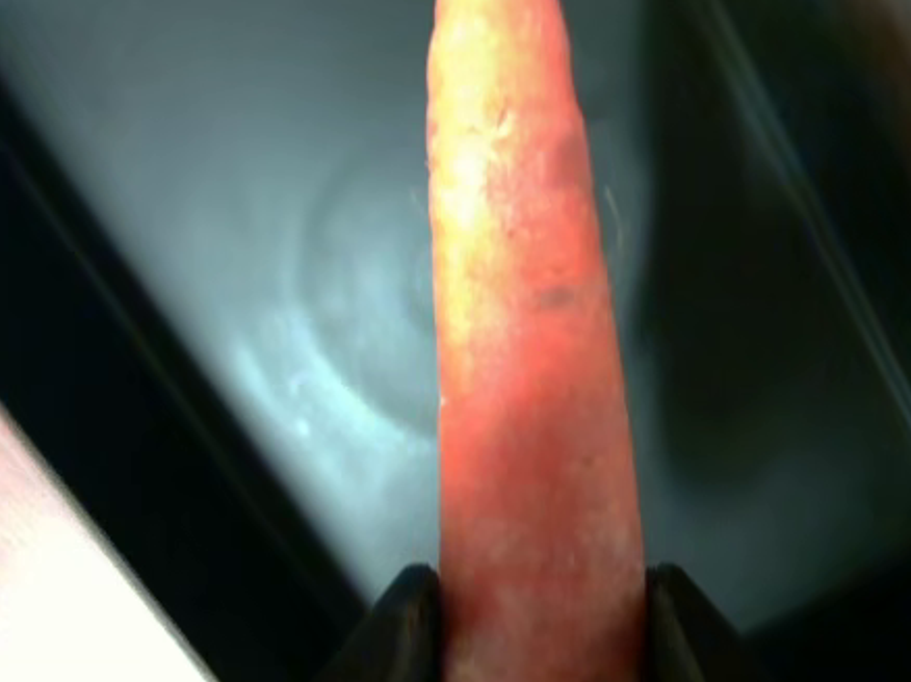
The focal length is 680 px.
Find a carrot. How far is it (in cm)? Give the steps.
Location: (537, 491)
Edge pixels: (439, 361), (618, 356)
Span in pixels = √((618 − 439)² + (361 − 356)²) = 179 px
Real span ≈ 2.2 cm
Depth = focal length × real span / span in pixels = 680 × 2.2 / 179 = 8.4 cm
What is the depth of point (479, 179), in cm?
8.4
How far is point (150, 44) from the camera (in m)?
0.16
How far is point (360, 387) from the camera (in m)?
0.17
